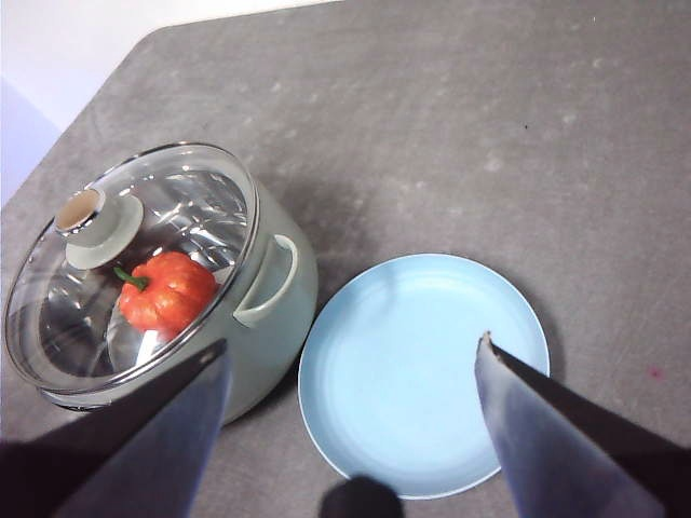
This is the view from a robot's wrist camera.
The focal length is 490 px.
- line length the pumpkin at (x=165, y=292) to the spot at (x=242, y=228): 10.5 centimetres
- line length the spot at (x=61, y=311) to the spot at (x=650, y=163): 53.2 centimetres
- line length the spot at (x=412, y=439) to the spot at (x=527, y=392): 29.5 centimetres
- line length the spot at (x=157, y=192) to the spot at (x=639, y=404): 43.9 centimetres
